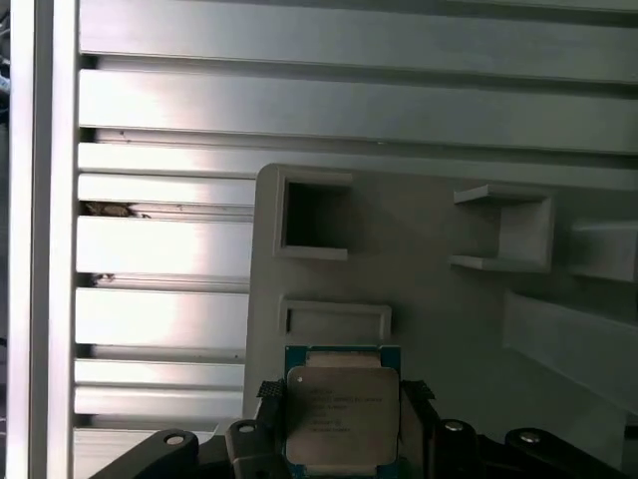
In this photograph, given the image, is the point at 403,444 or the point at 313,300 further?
the point at 313,300

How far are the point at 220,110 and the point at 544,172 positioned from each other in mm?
184

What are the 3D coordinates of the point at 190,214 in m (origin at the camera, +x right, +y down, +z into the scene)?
(-0.070, -0.017, 0.217)

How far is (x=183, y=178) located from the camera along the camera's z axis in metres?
0.21

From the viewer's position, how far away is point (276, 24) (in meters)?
0.21

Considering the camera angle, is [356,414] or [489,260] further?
[489,260]

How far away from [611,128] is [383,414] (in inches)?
8.14

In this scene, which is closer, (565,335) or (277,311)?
(565,335)

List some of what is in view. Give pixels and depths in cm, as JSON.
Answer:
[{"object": "cpu", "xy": [342, 424], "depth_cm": 14.3}, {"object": "grey fixture tray", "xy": [439, 299], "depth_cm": 21.5}]

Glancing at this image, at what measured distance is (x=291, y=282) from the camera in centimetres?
21.1

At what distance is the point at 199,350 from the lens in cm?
21.9

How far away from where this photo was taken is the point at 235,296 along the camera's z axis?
0.22 metres

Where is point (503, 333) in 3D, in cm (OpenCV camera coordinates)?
(10.3, 4.9, 21.7)

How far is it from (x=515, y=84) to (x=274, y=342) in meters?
0.20

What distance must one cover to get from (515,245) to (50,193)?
249 mm

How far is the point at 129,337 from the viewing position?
217 millimetres

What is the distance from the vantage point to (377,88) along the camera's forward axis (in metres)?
0.22

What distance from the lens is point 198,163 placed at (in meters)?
0.21
